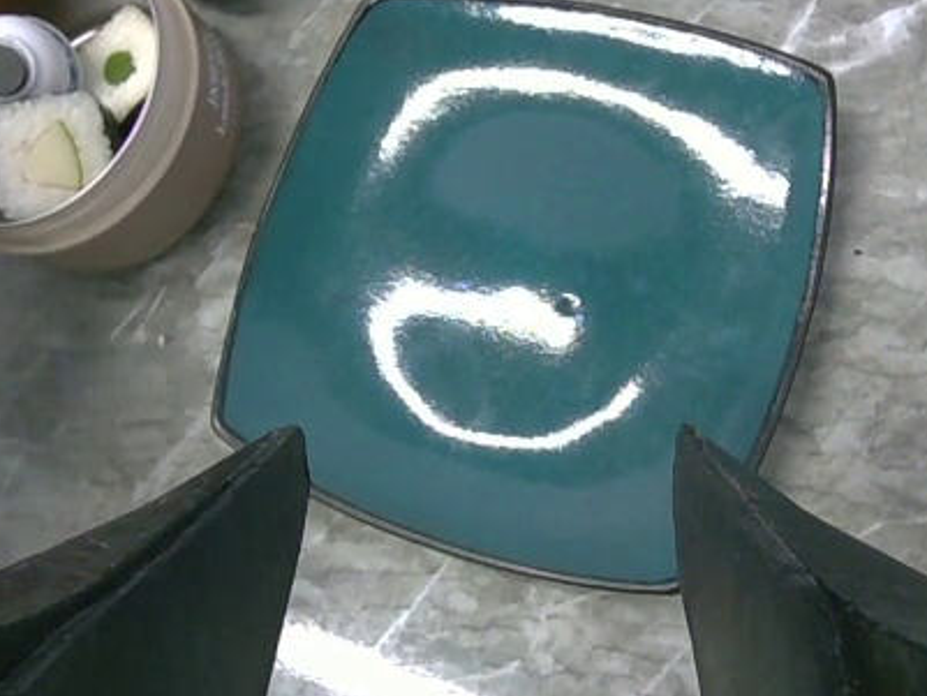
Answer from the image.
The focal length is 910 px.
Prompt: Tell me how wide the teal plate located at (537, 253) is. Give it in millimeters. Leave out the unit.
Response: 185

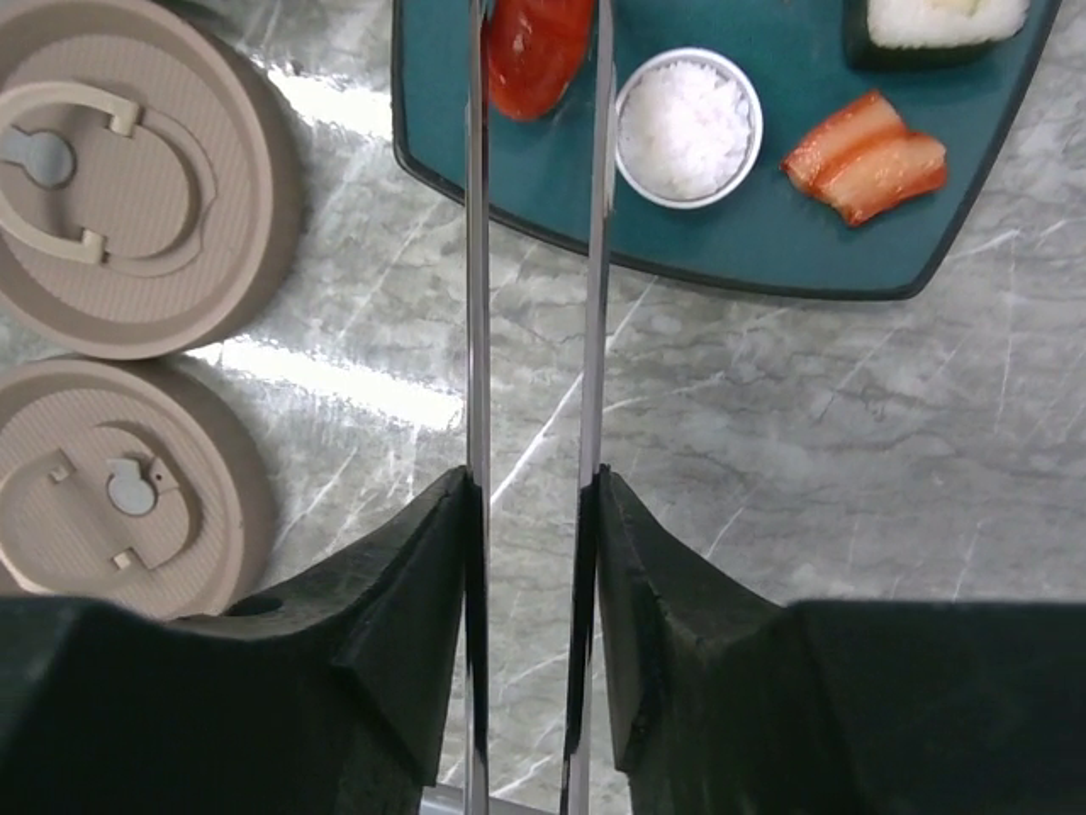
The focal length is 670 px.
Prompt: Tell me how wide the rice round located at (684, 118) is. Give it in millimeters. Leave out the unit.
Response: 37

